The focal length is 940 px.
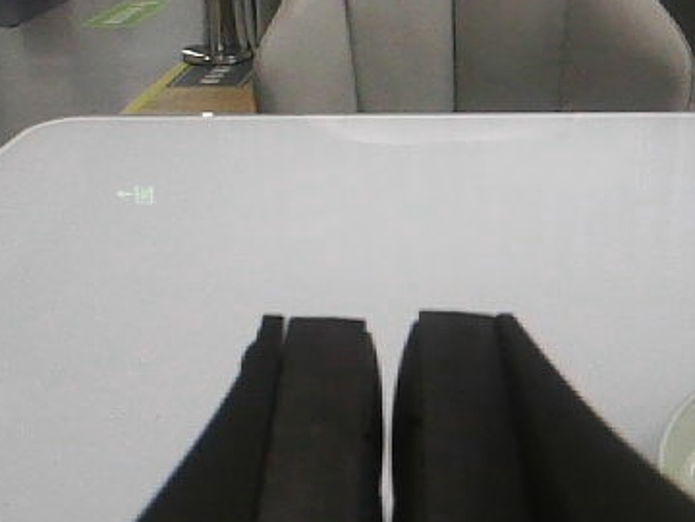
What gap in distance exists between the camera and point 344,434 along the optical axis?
0.302 ft

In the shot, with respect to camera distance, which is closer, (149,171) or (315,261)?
(315,261)

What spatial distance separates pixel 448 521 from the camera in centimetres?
8.4

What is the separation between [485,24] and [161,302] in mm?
690

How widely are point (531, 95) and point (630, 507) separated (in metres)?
1.08

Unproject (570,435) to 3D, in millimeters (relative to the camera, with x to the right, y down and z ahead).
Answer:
(20, 16, 87)

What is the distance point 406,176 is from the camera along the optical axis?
0.74 metres

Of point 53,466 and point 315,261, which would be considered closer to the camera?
point 53,466

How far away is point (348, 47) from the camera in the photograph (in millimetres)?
1094

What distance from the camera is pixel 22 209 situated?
27.42 inches

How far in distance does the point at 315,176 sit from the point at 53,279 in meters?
0.22

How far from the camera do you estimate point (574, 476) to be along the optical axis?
8.1cm

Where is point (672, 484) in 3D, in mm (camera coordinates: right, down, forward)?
(27, 19, 81)

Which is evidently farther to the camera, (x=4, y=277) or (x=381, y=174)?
(x=381, y=174)

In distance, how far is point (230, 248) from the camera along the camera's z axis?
0.63m

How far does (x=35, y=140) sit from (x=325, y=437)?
2.575ft

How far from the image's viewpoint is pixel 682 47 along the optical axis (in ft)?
3.33

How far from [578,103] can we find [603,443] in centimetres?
104.8

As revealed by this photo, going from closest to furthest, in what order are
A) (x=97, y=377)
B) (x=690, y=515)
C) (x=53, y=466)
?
1. (x=690, y=515)
2. (x=53, y=466)
3. (x=97, y=377)

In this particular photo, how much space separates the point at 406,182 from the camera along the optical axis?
723 millimetres

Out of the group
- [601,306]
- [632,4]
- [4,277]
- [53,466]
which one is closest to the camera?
[53,466]

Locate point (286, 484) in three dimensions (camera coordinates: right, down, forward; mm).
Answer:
(-5, 19, 85)

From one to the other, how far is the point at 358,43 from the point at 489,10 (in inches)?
6.54
